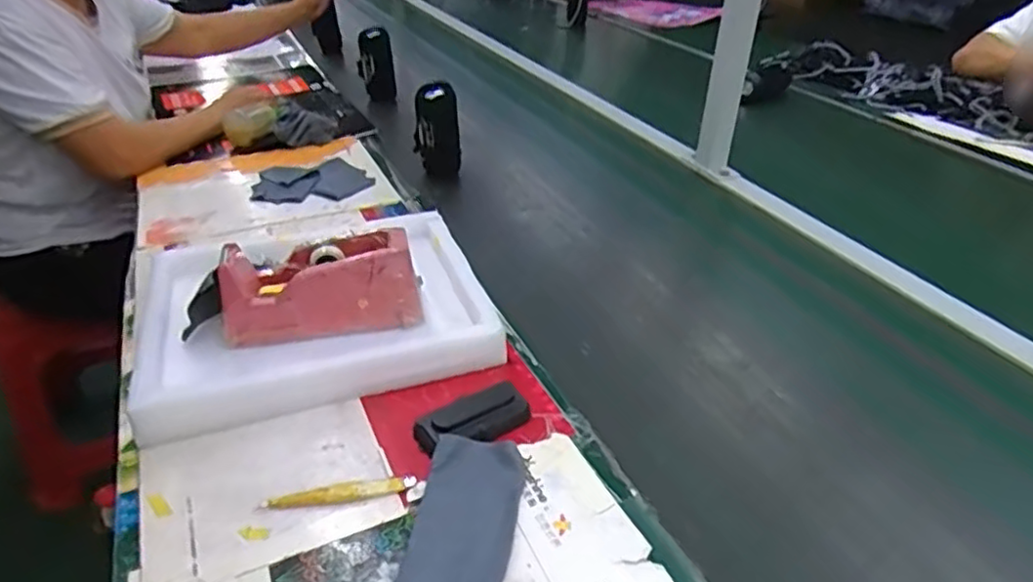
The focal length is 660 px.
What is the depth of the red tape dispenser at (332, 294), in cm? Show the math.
Edge pixels: (219, 297), (416, 276)
Actual span ≈ 21.0 cm
Apparent span = √((416 - 219)² + (297 - 276)²) = 198 px
Distance from the camera = focal length × actual span / apparent span = 660 × 21.0 / 198 = 70.0 cm
